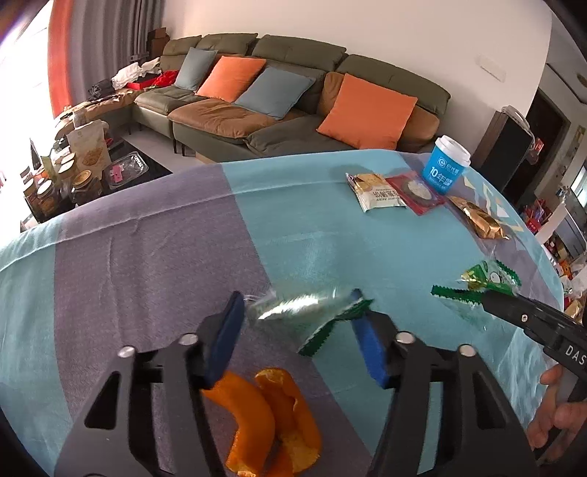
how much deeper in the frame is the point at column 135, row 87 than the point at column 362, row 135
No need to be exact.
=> about 16 in
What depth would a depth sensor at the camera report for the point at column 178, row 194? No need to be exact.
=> about 6 in
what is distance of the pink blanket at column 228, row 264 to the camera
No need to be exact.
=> I can't answer that: there isn't a pink blanket in the photo.
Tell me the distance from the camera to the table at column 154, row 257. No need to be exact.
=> about 5 in
